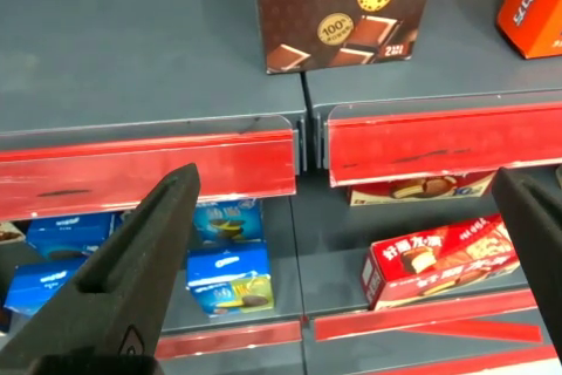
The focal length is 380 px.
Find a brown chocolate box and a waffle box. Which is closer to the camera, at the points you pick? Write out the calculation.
Brown chocolate box: pixel (337, 21), depth ≈ 19.8 cm
Waffle box: pixel (423, 264), depth ≈ 45.3 cm
Depths: 19.8 < 45.3
Closer to the camera: brown chocolate box
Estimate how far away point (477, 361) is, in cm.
57.9
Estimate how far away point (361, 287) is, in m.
0.540
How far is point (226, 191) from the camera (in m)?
0.211
